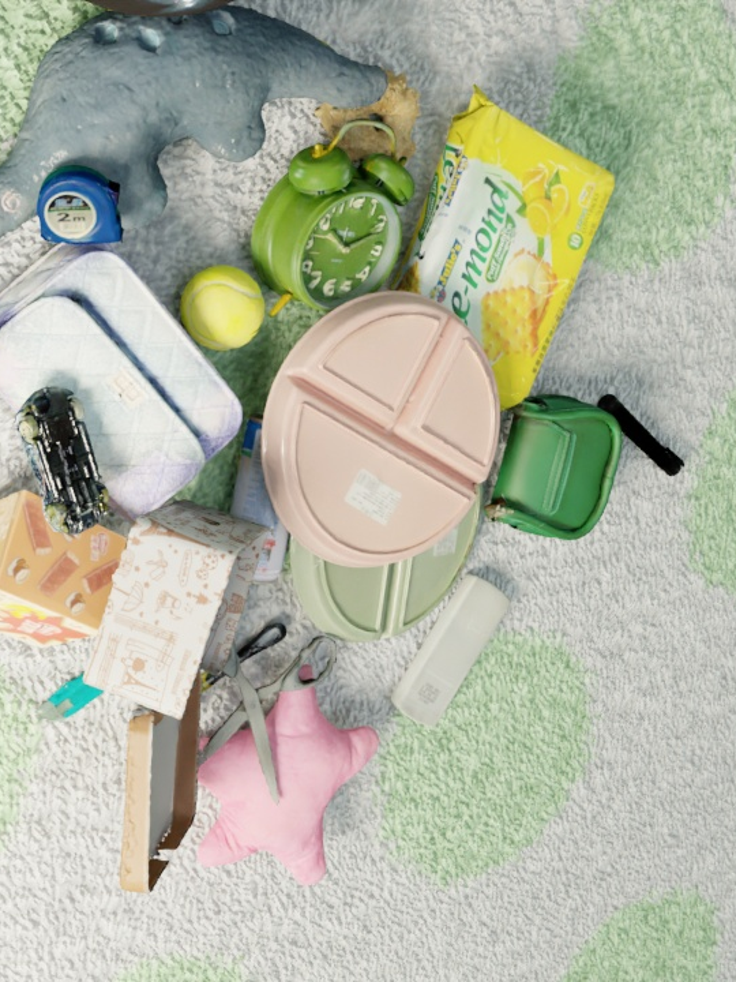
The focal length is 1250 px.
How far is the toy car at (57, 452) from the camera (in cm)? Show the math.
Endpoints: (38, 389), (84, 531)
True size ≈ 10.5 cm
Size in the image = √((84 − 38)² + (531 − 389)²) = 149 px
Distance = focal length × true size ÷ size in the image = 1250 × 10.5 ÷ 149 = 88.1 cm
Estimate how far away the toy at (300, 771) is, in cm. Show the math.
Endpoints: (308, 684), (233, 862)
True size ≈ 16.9 cm
Size in the image = √((308 − 233)² + (862 − 684)²) = 193 px
Distance = focal length × true size ÷ size in the image = 1250 × 16.9 ÷ 193 = 109.5 cm
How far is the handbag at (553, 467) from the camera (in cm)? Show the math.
Endpoints: (574, 398), (537, 535)
True size ≈ 13.2 cm
Size in the image = √((574 − 537)² + (535 − 398)²) = 142 px
Distance = focal length × true size ÷ size in the image = 1250 × 13.2 ÷ 142 = 116.2 cm
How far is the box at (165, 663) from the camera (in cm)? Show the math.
Endpoints: (217, 512), (122, 888)
True size ≈ 29.3 cm
Size in the image = √((217 − 122)² + (888 − 512)²) = 388 px
Distance = focal length × true size ÷ size in the image = 1250 × 29.3 ÷ 388 = 94.4 cm
